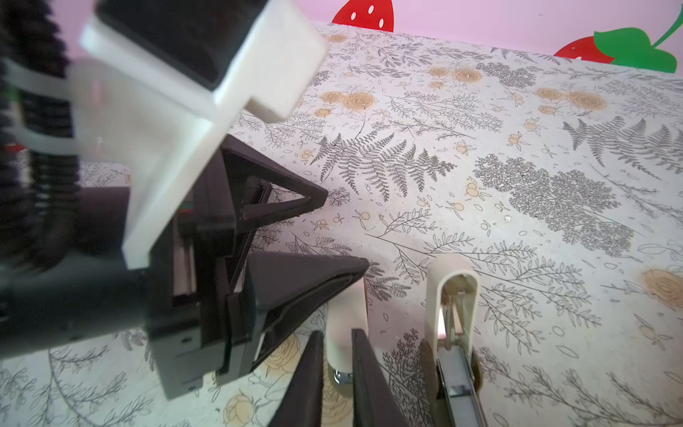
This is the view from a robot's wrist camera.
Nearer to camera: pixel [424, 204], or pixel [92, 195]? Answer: Pixel [92, 195]
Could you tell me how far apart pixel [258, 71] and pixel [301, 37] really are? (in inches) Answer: 0.6 inches
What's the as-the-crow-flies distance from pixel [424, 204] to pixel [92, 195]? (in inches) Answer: 8.9 inches
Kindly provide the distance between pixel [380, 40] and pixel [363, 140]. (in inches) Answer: 11.2 inches
